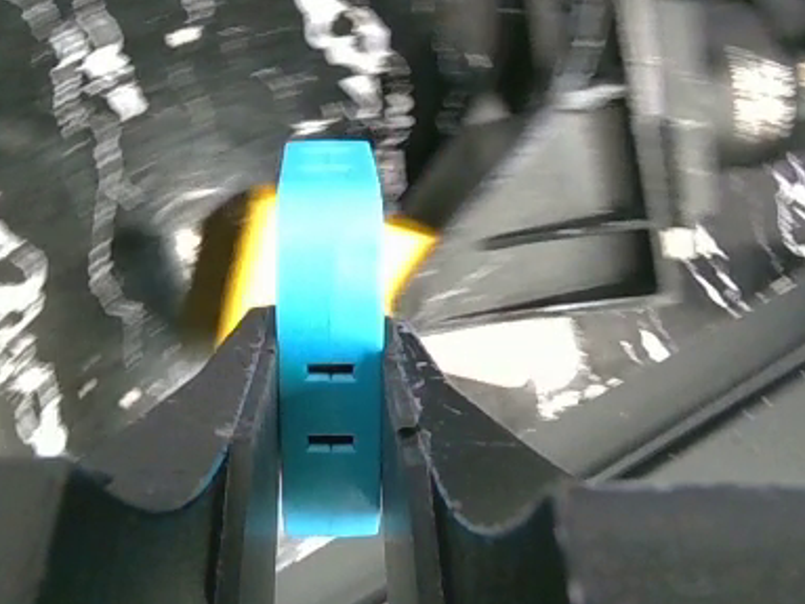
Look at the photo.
**Question:** With a tolerance of 2in, is the gripper pointed at the blue block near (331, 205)? (yes/no)
**Answer:** yes

